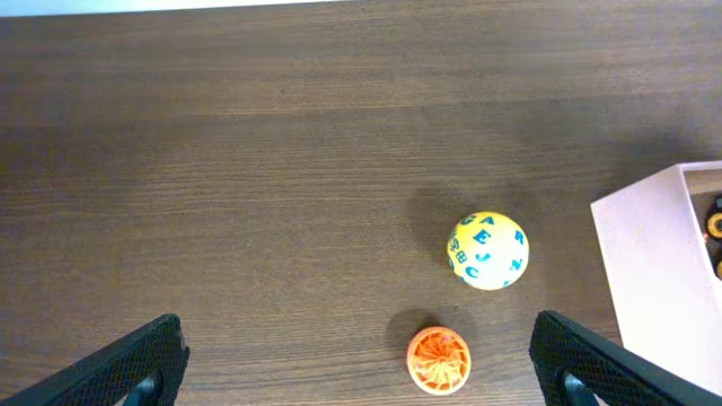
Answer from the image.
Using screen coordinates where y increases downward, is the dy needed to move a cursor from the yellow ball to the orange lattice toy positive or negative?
Positive.
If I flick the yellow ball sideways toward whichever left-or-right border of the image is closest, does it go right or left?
Right.
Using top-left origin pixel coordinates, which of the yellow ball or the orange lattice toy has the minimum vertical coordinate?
The yellow ball.
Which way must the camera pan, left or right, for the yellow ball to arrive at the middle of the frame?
Right.
